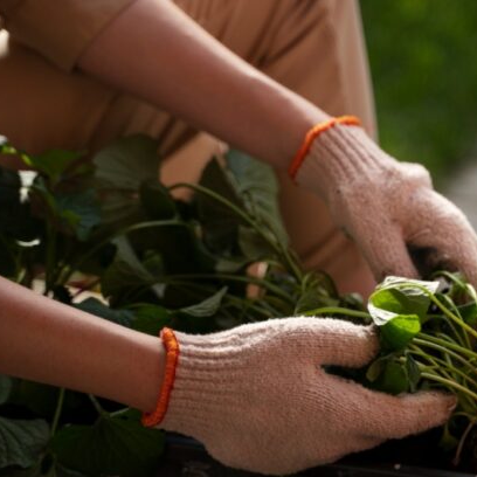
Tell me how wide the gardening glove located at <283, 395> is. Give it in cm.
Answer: ~10 centimeters
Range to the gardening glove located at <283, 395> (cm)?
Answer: ~123 centimeters
